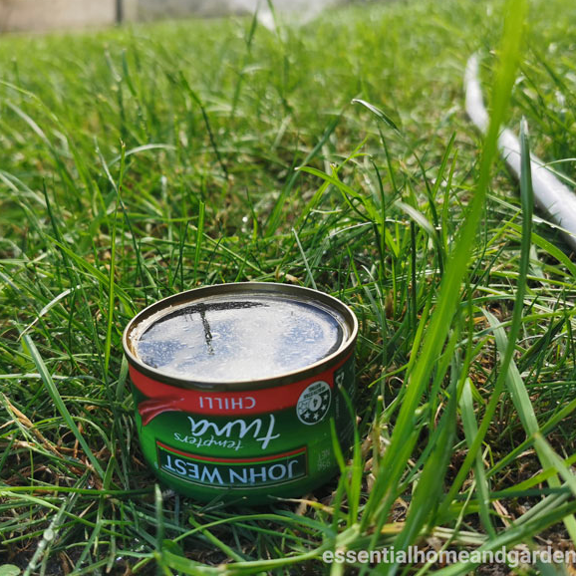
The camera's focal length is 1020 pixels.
What depth does the camera see the tuna can at column 243, row 389 at?
26.6 cm
What depth does the camera see the metal can lid at?
30.3 cm
What depth does the camera see the point at column 316, row 431 at?
27.3 cm
What depth does the camera see the point at column 210, row 450 at?
27.3 cm
